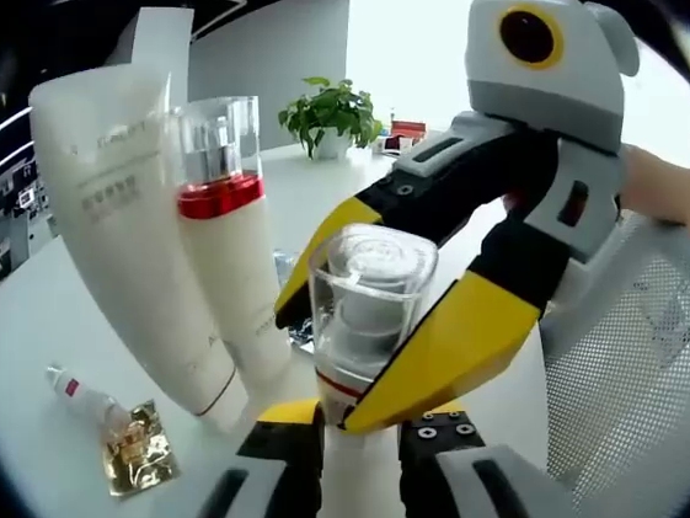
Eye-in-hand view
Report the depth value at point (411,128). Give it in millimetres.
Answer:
1414 millimetres
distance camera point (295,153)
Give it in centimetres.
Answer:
111 centimetres
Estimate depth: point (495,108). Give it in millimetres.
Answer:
89 millimetres
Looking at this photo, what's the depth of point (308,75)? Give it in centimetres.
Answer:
212 centimetres
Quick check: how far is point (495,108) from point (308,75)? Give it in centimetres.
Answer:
274 centimetres
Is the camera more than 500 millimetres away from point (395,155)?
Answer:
yes
